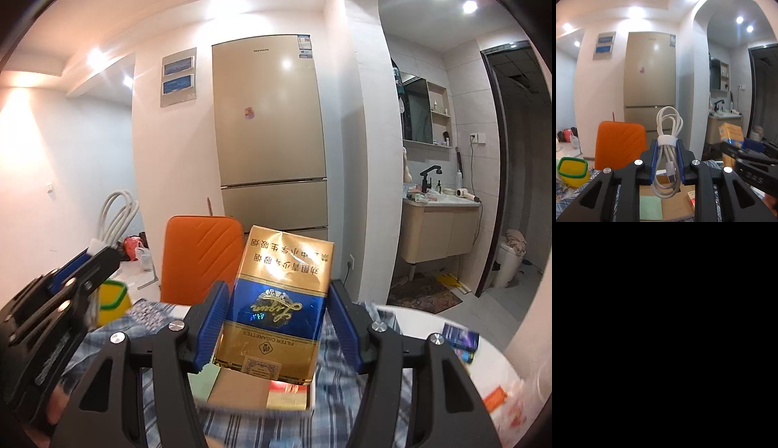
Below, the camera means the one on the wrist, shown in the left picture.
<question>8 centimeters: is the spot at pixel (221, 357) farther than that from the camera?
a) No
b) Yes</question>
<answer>b)</answer>
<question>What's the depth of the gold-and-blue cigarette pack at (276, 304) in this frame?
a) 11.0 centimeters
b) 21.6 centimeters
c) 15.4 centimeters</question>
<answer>a)</answer>
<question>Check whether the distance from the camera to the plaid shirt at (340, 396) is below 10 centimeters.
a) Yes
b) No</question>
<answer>b)</answer>
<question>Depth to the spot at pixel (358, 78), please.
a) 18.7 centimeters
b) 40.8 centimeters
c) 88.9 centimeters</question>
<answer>c)</answer>
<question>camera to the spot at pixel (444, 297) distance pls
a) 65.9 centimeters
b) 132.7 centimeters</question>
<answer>b)</answer>
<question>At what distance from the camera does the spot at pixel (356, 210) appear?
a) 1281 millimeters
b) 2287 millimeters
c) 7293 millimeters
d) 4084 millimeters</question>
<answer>a)</answer>
